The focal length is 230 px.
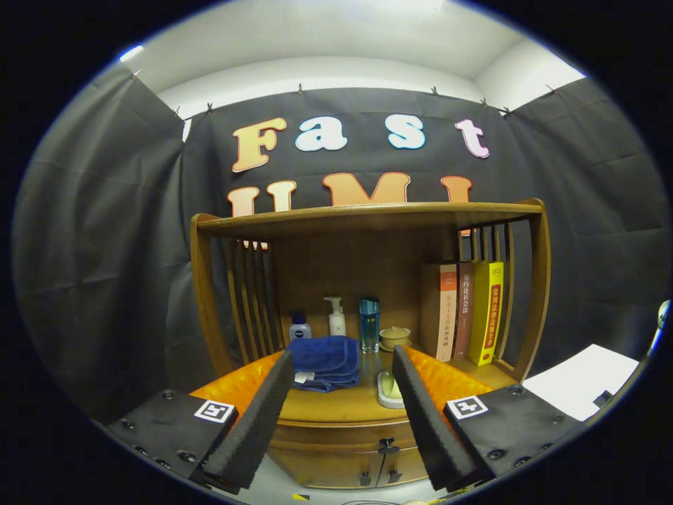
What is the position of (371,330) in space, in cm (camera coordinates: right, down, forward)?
(9.7, 24.2, 59.0)

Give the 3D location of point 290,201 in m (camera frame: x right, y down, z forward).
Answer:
(-0.182, -0.232, 0.880)

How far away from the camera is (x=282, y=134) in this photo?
928mm

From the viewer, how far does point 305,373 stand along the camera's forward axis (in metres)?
0.41

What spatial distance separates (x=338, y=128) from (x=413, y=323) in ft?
3.17

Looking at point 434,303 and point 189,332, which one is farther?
point 189,332

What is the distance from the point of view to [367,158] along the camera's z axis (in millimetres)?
882

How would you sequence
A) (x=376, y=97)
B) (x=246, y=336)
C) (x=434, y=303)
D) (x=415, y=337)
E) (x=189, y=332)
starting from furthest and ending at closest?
(x=376, y=97)
(x=189, y=332)
(x=415, y=337)
(x=434, y=303)
(x=246, y=336)

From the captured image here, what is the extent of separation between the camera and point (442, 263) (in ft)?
1.64

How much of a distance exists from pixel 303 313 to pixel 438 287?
374mm

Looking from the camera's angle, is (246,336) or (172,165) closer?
(246,336)

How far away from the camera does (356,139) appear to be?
0.90 meters

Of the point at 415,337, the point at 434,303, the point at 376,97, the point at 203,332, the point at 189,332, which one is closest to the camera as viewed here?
the point at 203,332

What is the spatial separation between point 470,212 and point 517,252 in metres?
0.78

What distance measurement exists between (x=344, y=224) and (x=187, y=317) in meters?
0.87

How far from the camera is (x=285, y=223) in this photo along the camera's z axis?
0.32 meters

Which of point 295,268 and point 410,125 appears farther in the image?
point 410,125

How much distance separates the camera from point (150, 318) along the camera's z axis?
2.160ft

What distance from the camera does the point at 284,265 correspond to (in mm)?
645

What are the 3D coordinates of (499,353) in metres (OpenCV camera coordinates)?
(0.369, 0.256, 0.372)

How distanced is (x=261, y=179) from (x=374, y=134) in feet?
1.81

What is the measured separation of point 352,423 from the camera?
0.938 feet

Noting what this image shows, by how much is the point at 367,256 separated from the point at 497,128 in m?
1.22
